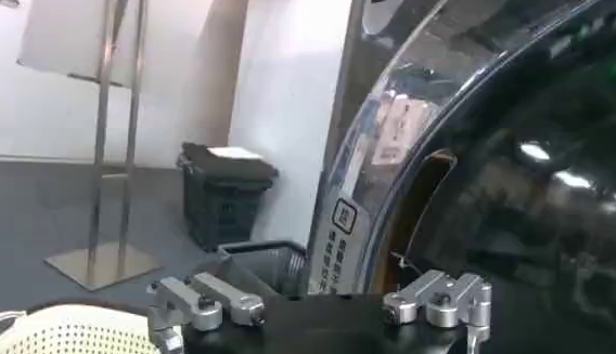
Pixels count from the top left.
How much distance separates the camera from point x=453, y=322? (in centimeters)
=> 12.5 cm.
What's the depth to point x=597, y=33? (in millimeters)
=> I'd estimate 169 mm.
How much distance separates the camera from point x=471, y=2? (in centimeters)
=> Looks like 18.8 cm.
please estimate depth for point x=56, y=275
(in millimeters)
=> The camera is 1130 mm from point x=56, y=275.
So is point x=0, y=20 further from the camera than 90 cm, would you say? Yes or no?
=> yes
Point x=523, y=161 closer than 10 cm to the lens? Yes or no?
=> no
